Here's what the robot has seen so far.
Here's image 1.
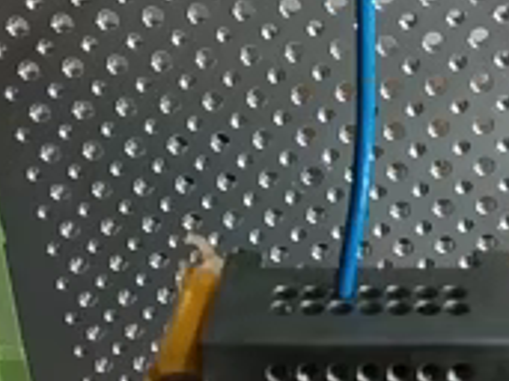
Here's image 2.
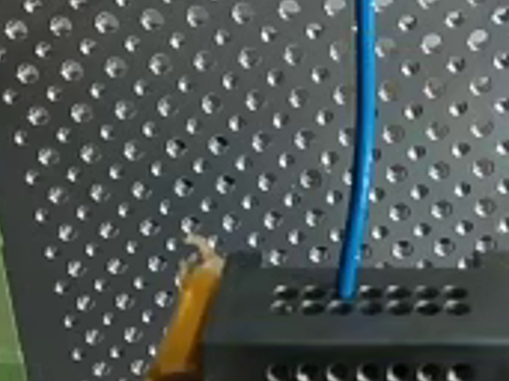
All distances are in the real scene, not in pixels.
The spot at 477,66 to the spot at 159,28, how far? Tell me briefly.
approx 14.0 cm
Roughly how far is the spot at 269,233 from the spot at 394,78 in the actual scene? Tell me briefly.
Around 9.8 cm, point to point.
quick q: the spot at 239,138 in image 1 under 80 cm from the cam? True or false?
True
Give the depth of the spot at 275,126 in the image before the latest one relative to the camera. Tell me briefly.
40.8 cm, roughly.
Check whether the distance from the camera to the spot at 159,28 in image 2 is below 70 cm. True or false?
True
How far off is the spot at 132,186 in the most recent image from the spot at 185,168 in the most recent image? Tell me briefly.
roughly 2.8 cm
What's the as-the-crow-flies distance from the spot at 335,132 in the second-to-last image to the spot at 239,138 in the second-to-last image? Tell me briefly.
Looks like 4.4 cm.
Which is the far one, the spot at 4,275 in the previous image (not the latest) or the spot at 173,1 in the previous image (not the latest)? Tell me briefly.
the spot at 4,275 in the previous image (not the latest)
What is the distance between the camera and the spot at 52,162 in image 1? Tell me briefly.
The depth is 43.3 cm.
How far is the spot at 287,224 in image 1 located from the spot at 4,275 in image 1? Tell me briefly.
About 14.6 cm, straight-line.
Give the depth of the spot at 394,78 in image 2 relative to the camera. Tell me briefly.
About 38.9 cm from the camera.
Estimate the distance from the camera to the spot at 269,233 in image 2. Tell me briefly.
Depth: 43.1 cm.
